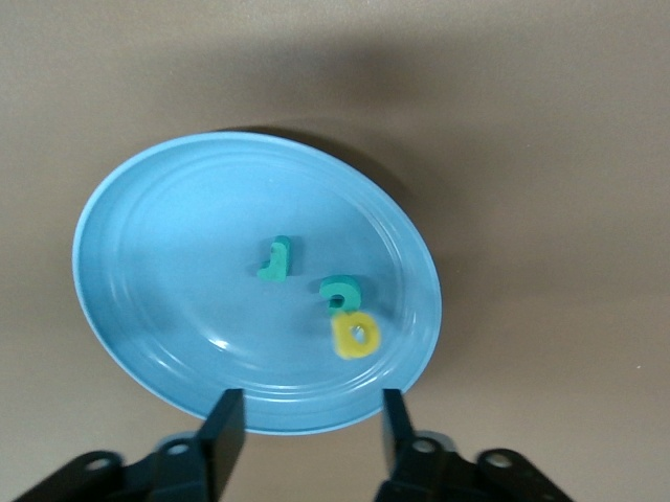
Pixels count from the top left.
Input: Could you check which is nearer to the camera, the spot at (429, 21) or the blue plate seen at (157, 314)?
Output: the spot at (429, 21)
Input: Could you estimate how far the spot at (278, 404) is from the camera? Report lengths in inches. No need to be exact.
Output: 11 in
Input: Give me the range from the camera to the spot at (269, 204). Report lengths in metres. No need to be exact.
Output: 0.21 m
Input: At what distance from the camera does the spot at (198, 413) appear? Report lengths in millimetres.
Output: 263 mm
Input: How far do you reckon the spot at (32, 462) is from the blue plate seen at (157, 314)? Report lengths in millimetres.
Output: 228 mm
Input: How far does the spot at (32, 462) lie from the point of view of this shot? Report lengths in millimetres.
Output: 343 mm
